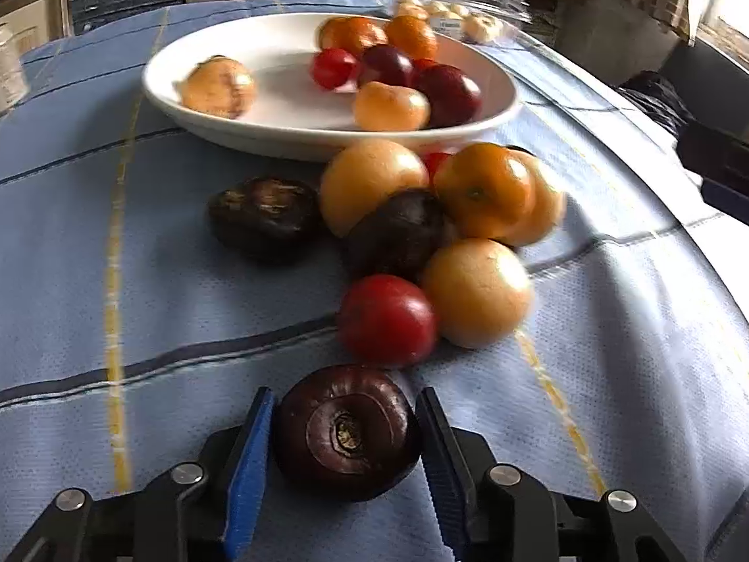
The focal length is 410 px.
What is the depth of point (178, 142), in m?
0.219
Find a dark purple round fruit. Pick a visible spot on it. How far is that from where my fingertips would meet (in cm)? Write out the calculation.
Where the fingertips would meet: pixel (347, 400), depth ≈ 13.1 cm
Dark purple round fruit: pixel (343, 427), depth ≈ 10.7 cm
Ahead = object depth − fingertip depth = 10.7 − 13.1 = -2.4 cm
Right of the fingertips ≈ -0.1 cm
Down from the fingertips ≈ 0.2 cm
Straight-line distance = √(ahead² + right² + down²) = √((-2.4)² + (-0.1)² + 0.2²) = 2.4 cm
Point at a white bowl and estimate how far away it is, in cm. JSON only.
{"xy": [281, 35], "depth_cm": 30.9}
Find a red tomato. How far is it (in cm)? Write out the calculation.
Position in the image: (387, 323)
Edge pixels: (337, 320), (436, 320)
Size in the image = 436 − 337 = 99 px
True size ≈ 3.2 cm
Depth = focal length × true size ÷ size in the image = 410 × 3.2 ÷ 99 = 13.3 cm
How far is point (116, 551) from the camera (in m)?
0.061
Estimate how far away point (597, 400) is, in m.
0.139
